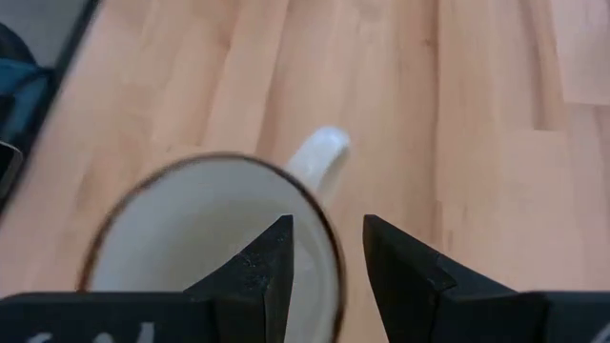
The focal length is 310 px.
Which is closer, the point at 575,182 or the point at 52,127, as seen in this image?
the point at 575,182

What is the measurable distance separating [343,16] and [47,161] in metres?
0.29

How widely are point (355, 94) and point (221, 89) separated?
0.12 meters

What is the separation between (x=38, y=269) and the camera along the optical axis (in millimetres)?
230

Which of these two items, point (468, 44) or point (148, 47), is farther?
point (148, 47)

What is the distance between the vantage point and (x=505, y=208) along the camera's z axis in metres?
0.22

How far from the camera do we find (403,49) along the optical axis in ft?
0.88

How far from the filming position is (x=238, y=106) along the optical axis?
0.859ft

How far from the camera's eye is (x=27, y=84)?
0.27 m

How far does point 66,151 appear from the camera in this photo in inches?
10.31

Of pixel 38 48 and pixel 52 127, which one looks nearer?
pixel 52 127

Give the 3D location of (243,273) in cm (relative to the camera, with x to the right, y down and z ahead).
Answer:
(-1.2, 2.1, 6.5)

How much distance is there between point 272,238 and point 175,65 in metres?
0.25

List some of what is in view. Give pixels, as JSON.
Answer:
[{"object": "empty yellow mug", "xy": [211, 249]}]

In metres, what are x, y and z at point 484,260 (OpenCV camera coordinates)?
(0.122, 0.057, 0.207)

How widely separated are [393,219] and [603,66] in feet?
0.70

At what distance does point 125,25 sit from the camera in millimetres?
303

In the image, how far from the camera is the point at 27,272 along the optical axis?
230mm
